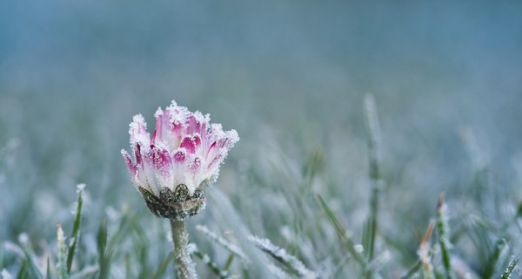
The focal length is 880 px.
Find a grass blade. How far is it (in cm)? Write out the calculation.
Position in the image: (372, 172)
Edge pixels: (367, 276), (372, 97)
Apparent size = √((372 − 367)² + (276 − 97)²) = 179 px
Real size ≈ 3.3 cm
Depth = focal length × real size / apparent size = 880 × 3.3 / 179 = 16.2 cm
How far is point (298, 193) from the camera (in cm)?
16.6
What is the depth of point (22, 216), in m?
0.18
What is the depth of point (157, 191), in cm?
11.7
